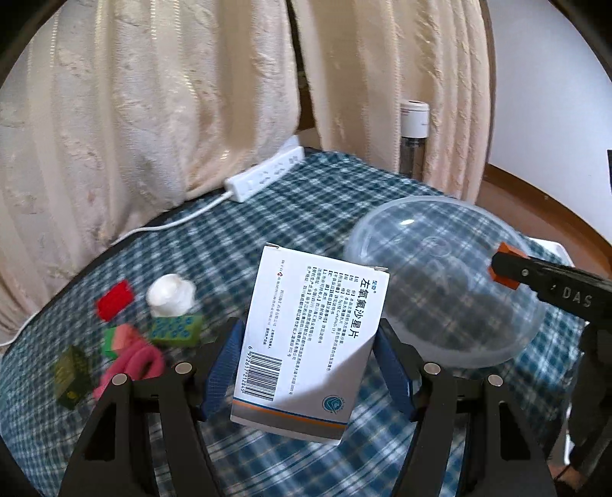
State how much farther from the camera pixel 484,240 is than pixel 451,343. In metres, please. Pixel 484,240 is farther by 0.078 m.
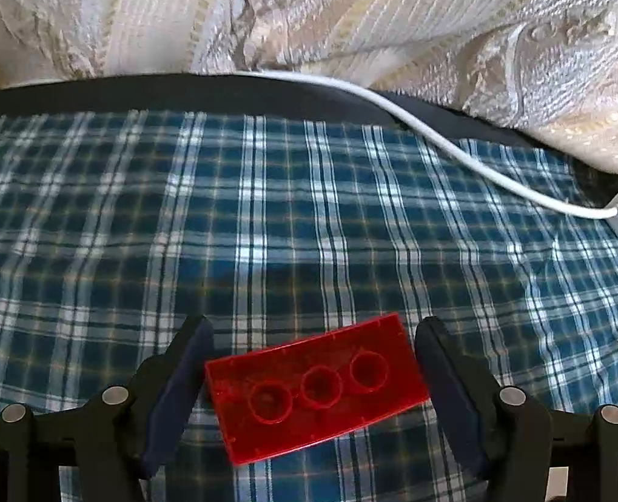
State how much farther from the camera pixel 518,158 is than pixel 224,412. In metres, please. Pixel 518,158 is farther by 0.153 m.
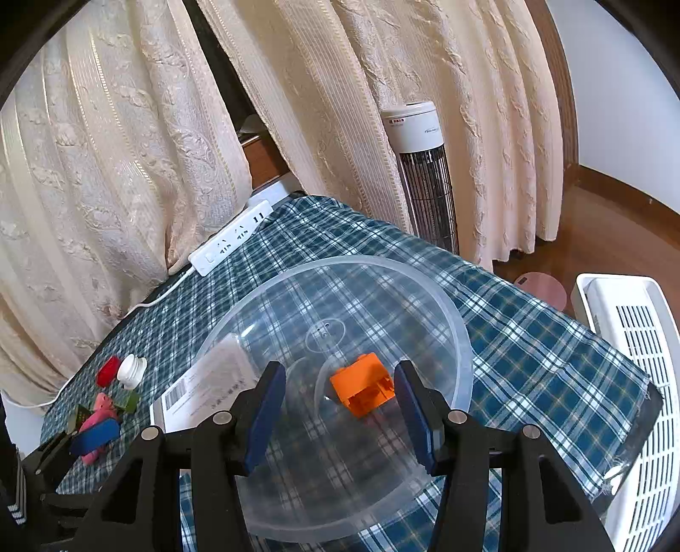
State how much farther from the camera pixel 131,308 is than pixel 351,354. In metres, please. Pixel 131,308 is farther by 0.280 m.
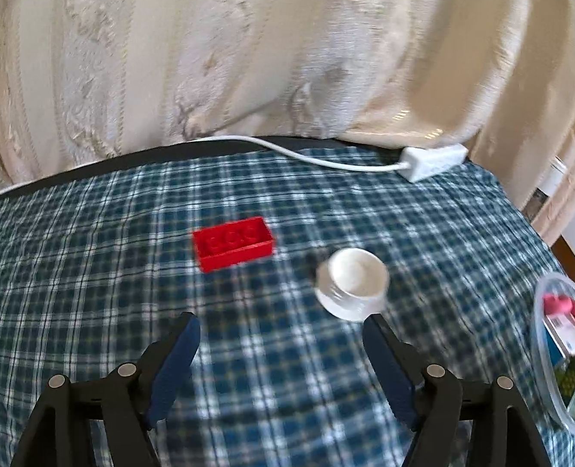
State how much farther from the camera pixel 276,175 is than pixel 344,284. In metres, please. Pixel 276,175 is farther by 0.125 m.
